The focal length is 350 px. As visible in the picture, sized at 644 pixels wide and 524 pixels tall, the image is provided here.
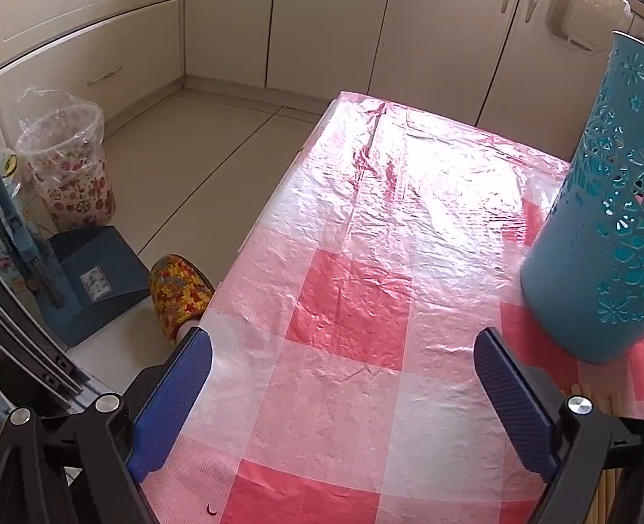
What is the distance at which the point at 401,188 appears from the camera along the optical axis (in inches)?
9.19

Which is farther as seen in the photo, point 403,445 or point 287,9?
point 287,9

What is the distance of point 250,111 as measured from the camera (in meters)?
1.16

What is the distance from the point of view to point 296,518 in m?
0.10

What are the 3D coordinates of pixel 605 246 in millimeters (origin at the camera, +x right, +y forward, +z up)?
(130, 122, 4)

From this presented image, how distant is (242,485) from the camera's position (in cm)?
10.8

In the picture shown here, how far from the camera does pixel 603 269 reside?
0.414 feet

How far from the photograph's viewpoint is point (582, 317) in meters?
0.14

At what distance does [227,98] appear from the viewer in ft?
3.97

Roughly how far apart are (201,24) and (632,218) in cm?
135.1

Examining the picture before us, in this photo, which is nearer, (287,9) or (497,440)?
(497,440)

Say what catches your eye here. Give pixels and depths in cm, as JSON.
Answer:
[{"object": "dustpan", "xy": [88, 281], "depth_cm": 61.7}, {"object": "patterned slipper", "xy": [179, 287], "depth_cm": 53.6}, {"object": "bin", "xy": [65, 167], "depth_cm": 54.8}, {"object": "pink checked tablecloth", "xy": [355, 304], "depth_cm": 17.0}]

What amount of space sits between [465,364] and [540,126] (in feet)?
3.56

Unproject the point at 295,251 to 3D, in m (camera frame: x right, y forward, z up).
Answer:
(-0.014, 0.182, 0.006)

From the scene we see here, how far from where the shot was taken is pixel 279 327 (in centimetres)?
15.4

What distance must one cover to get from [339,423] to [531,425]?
0.258 ft

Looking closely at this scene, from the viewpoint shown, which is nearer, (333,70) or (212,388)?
(212,388)

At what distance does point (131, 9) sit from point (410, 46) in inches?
35.28
